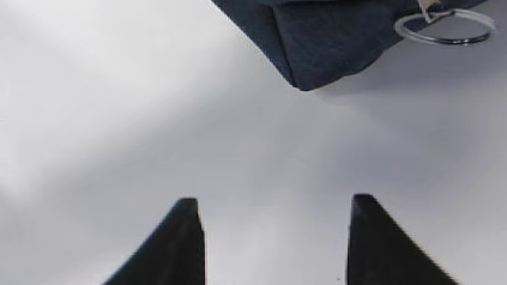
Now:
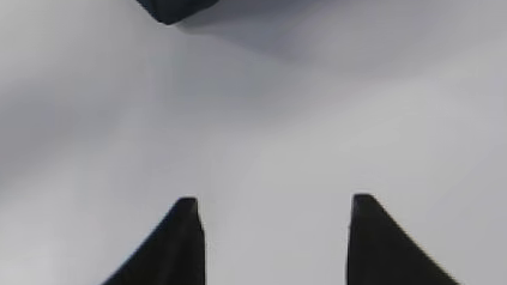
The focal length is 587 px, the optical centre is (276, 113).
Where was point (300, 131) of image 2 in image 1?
[467, 248]
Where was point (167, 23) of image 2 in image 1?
[303, 89]
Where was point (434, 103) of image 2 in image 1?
out of view
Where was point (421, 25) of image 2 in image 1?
out of view
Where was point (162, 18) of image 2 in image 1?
[298, 83]
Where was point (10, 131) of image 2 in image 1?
[121, 196]
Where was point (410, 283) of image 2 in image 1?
on the gripper
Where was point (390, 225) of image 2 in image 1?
on the gripper
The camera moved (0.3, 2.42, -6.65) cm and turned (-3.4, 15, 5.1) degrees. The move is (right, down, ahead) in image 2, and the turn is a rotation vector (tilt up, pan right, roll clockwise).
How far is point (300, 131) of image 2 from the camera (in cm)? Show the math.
In image 1: (467, 248)
Lens distortion: small
With the camera's turn undone = (467, 248) rotated by (3.4, -15, -5.1) degrees = (315, 196)
Parallax in y = 196 - 131 = 65 px
Pixels from centre = 196 - 113 = 83 px
Depth = (focal length · move down - pixels from centre · move ahead) / parallax = (587 · 2.42 - 83 · (-6.65)) / 65 = (1420.54 - (-551.95)) / 65 = 1972.49 / 65 = 30.3 cm
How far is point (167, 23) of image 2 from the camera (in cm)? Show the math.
In image 1: (303, 89)
Lens distortion: small
With the camera's turn undone = (303, 89) rotated by (3.4, -15, -5.1) degrees = (143, 57)
Parallax in y = 57 - 23 = 34 px
Pixels from centre = 57 - 113 = -56 px
Depth = (focal length · move down - pixels from centre · move ahead) / parallax = (587 · 2.42 - (-56) · (-6.65)) / 34 = (1420.54 - 372.4) / 34 = 1048.14 / 34 = 30.8 cm
